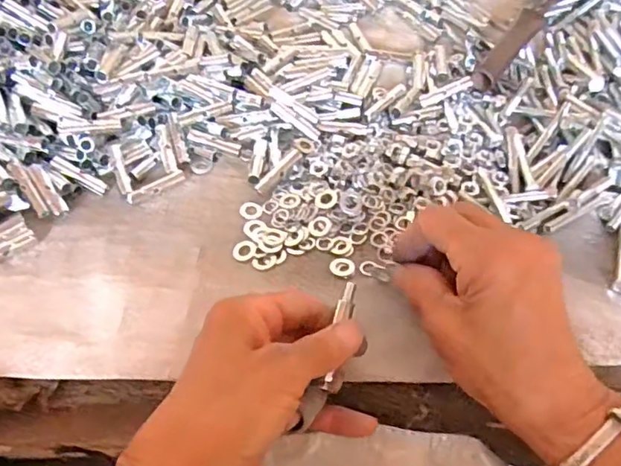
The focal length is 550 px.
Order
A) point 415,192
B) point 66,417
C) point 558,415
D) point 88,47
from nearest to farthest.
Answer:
point 558,415 → point 66,417 → point 415,192 → point 88,47

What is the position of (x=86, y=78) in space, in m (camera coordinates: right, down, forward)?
(-0.171, -0.118, 0.416)

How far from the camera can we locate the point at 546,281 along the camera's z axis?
10.01 inches

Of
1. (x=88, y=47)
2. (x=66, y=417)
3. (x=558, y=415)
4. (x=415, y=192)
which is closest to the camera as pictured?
(x=558, y=415)

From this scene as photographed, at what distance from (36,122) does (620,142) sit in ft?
1.39

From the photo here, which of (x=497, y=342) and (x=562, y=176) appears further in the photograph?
(x=562, y=176)

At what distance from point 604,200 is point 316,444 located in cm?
25.7

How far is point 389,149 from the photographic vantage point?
15.71 inches

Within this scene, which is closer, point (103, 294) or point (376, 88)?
point (103, 294)

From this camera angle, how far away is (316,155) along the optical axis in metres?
0.41

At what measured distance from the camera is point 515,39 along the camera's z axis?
0.46 meters

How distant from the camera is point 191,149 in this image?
41.3 cm

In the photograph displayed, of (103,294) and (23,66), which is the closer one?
(103,294)

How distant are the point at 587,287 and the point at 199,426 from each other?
240 mm

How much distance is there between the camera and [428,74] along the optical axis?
0.46 meters

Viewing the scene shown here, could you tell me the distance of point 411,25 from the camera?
1.669ft

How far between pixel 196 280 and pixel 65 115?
0.588 feet

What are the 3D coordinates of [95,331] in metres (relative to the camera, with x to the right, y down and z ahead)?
(-0.128, 0.059, 0.326)

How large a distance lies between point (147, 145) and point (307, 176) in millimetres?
129

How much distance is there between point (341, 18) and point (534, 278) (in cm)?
35.3

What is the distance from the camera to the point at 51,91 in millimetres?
412

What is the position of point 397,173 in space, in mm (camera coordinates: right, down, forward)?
(61, -42, 384)

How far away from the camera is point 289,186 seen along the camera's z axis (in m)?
0.39
